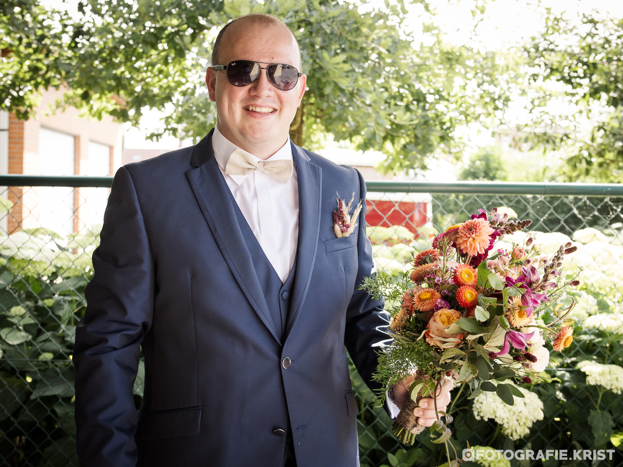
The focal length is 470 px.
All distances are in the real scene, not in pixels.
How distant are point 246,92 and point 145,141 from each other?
14.8ft

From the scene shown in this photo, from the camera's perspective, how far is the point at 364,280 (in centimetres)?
167

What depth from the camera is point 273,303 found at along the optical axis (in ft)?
4.98

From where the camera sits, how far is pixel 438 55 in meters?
5.15

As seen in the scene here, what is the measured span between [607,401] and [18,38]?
615 cm

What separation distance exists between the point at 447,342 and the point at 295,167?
2.81 ft

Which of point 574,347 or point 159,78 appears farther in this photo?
point 159,78

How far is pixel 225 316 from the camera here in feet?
4.74

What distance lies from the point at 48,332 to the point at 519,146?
6877mm

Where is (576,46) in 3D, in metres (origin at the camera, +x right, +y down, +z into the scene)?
(3.56, -2.51, 6.36)

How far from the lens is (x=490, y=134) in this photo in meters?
6.34

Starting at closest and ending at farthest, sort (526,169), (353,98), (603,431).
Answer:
(603,431) < (353,98) < (526,169)

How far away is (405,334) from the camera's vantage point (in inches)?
53.9

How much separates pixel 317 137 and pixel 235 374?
6565 mm

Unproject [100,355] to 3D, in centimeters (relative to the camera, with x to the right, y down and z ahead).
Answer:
(-62, 36, 140)

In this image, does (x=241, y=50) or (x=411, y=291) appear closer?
(x=411, y=291)

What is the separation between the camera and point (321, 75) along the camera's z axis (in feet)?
13.8

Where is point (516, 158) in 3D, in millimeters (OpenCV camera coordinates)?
(10082, -3678, 23250)

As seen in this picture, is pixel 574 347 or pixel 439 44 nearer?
pixel 574 347

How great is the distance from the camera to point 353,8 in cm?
446

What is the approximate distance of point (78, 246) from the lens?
2832 mm

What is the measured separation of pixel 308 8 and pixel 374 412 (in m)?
3.65

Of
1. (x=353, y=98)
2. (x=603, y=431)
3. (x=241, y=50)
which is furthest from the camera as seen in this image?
(x=353, y=98)
